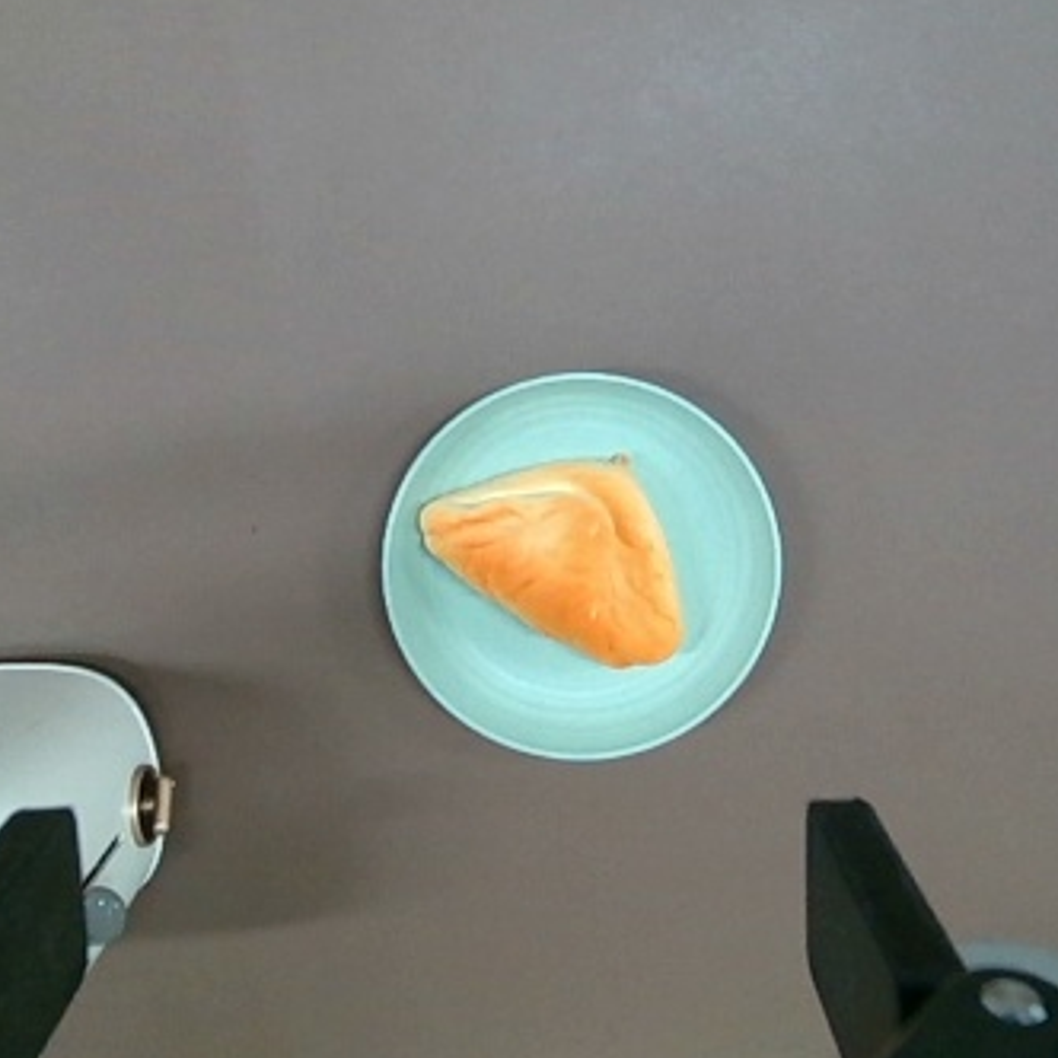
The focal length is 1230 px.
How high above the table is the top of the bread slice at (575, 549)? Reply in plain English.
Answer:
It reaches 2 in.
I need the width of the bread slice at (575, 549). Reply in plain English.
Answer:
About 4 in across.
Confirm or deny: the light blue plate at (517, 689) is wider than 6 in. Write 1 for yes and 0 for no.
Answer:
1
